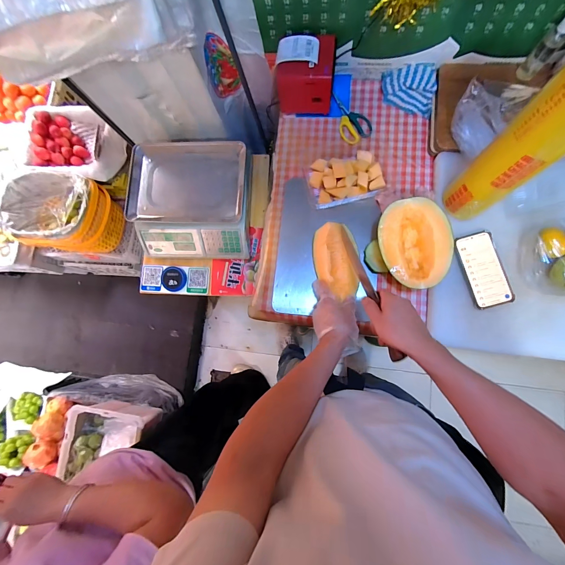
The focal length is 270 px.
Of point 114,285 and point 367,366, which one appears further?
point 114,285

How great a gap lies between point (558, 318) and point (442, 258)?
0.902 feet

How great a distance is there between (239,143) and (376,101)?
37.4 cm

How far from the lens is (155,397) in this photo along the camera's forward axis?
1264 mm

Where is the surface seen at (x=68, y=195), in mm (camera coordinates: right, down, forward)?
(-805, -328, 1033)

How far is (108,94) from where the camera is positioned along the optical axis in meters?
0.697

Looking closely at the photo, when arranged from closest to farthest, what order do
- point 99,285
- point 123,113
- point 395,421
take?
point 395,421 → point 123,113 → point 99,285

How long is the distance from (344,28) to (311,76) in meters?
0.142

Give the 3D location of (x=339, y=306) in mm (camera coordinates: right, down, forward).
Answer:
(109, 47, 531)

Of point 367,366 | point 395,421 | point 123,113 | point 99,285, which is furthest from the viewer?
point 99,285

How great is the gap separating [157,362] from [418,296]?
1319mm

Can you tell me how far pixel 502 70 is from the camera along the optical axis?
0.648 metres

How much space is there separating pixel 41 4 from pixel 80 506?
76.3 cm

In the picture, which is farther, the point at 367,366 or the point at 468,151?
the point at 367,366

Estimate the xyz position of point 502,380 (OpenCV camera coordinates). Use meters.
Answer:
(1.179, 0.523, 1.470)

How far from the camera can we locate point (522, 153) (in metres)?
0.402

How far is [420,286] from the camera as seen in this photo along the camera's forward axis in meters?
0.565

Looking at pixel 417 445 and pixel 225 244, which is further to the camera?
pixel 225 244

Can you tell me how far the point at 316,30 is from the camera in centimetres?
61.5

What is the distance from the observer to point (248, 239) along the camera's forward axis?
32.01 inches

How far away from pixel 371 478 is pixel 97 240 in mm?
1277

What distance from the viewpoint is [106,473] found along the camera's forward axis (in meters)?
0.585

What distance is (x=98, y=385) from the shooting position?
4.470ft
